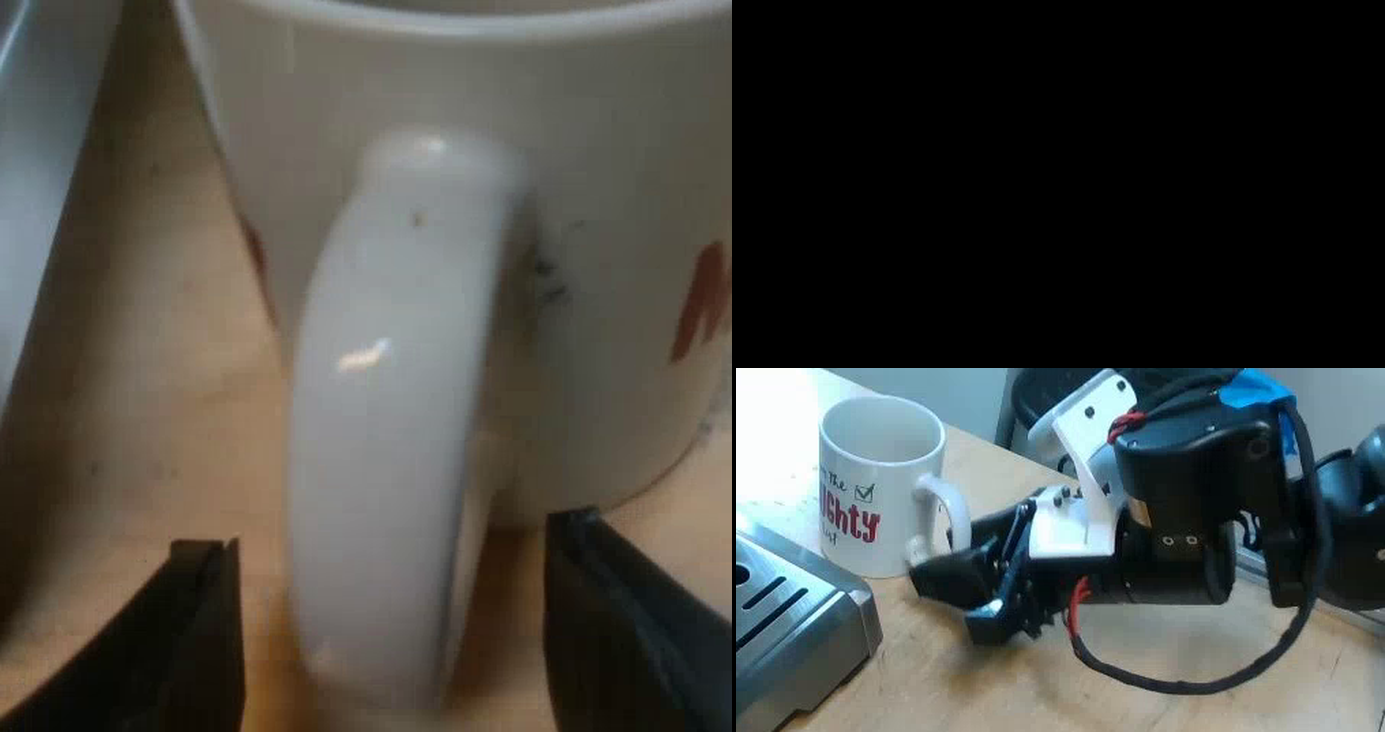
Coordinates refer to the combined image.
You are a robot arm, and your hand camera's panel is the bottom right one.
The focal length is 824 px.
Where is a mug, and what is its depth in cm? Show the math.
Location: (870, 483)
Edge pixels: (892, 396), (896, 575)
Apparent span = sqrt((896 - 892)^2 + (575 - 396)^2) = 179 px
Real span ≈ 11.9 cm
Distance = focal length * real span / apparent span = 824 * 11.9 / 179 = 54.8 cm
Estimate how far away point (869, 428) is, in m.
0.561
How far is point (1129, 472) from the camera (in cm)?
37.6
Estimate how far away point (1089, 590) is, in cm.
45.1
